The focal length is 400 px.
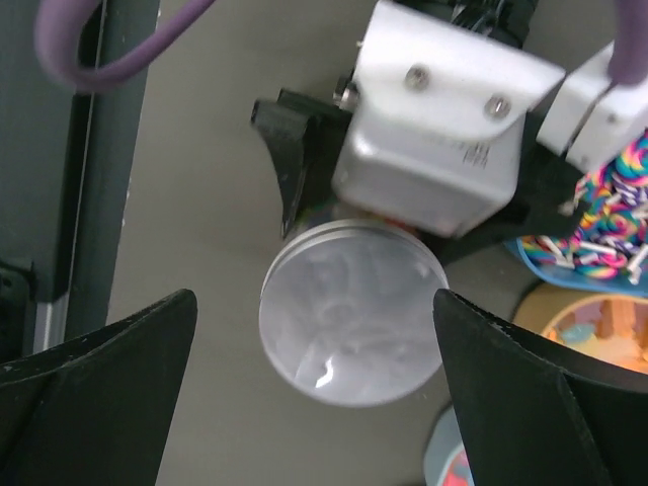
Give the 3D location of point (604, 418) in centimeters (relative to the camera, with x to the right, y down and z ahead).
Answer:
(4.5, 2.7, 6.2)

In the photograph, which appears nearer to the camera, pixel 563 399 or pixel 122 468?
pixel 563 399

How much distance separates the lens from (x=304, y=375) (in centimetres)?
17.6

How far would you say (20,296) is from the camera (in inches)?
10.90

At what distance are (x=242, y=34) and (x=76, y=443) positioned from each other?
0.223 metres

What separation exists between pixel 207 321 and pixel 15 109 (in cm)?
18.2

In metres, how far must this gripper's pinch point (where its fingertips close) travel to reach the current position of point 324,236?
0.028

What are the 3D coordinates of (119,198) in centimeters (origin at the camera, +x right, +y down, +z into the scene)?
(-14.2, -3.3, 27.4)

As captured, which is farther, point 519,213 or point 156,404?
point 519,213

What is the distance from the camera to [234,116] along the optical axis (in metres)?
0.244

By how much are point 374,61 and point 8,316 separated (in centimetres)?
31.9

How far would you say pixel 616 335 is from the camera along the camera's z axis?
259 millimetres

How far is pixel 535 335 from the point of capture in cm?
10.0

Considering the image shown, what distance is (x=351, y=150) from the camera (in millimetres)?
93

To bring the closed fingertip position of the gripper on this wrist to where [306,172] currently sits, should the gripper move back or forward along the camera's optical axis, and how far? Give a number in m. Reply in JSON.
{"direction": "forward", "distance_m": 0.043}

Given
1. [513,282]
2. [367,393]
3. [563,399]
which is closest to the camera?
[563,399]

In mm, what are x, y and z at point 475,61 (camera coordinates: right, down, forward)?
(36, -44, 93)

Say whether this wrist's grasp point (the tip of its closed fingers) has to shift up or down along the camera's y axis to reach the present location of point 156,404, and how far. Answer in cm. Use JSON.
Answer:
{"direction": "down", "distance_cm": 2.6}

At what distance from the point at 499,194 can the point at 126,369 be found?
0.098 m

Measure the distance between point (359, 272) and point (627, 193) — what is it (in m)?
0.171

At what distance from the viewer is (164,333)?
119 millimetres

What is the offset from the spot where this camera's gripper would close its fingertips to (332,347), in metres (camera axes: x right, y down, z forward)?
(0.007, 0.024, 0.025)

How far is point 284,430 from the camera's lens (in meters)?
0.311

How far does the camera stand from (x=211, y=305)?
28.2cm

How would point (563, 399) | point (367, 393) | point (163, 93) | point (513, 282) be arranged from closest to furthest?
point (563, 399) → point (367, 393) → point (163, 93) → point (513, 282)

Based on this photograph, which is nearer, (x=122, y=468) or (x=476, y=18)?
(x=122, y=468)

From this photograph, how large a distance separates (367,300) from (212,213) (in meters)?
0.140
